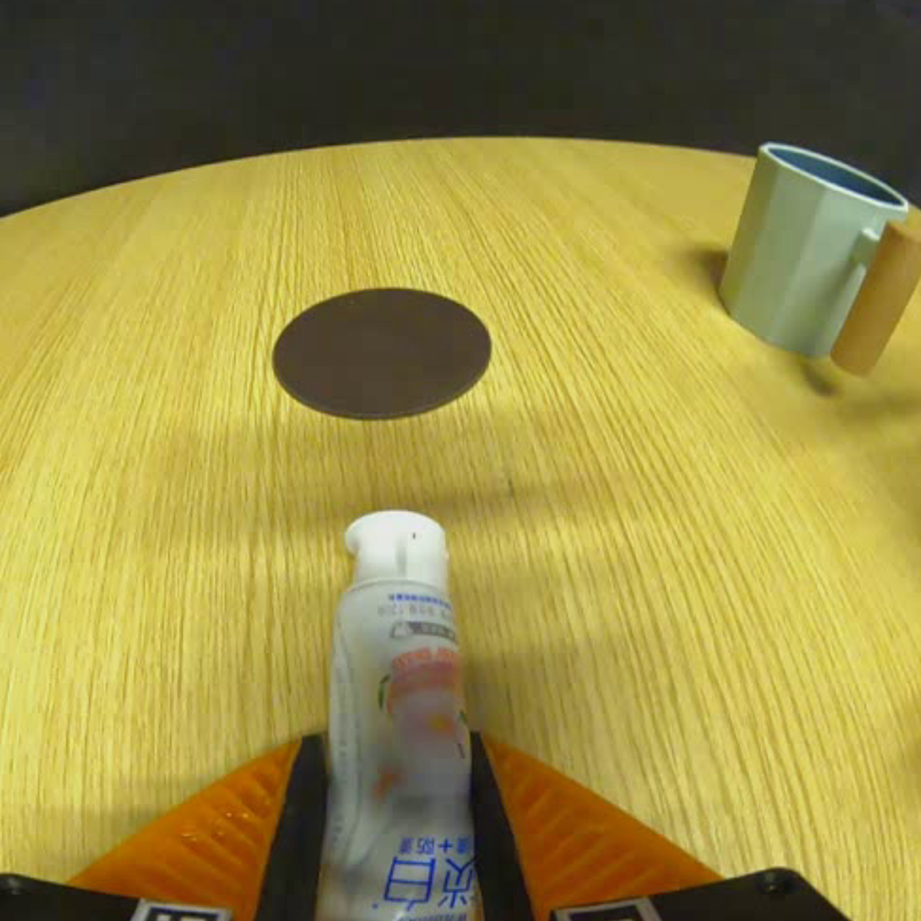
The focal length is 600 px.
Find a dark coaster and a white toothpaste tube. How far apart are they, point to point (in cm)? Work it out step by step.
Dark coaster: pixel (387, 348), depth ~ 23.7 cm
White toothpaste tube: pixel (397, 889), depth ~ 10.4 cm
Gap in the image plane ~ 16.5 cm
Depth gap = 23.7 - 10.4 = 13.3 cm
Straight-line distance = sqrt(gap in the image plane**2 + depth gap**2) = sqrt(16.5**2 + 13.3**2) = 21.2 cm
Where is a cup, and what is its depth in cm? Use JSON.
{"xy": [823, 238], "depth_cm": 17.5}
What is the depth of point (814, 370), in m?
0.22
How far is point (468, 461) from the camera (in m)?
0.20
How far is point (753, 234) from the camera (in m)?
0.21
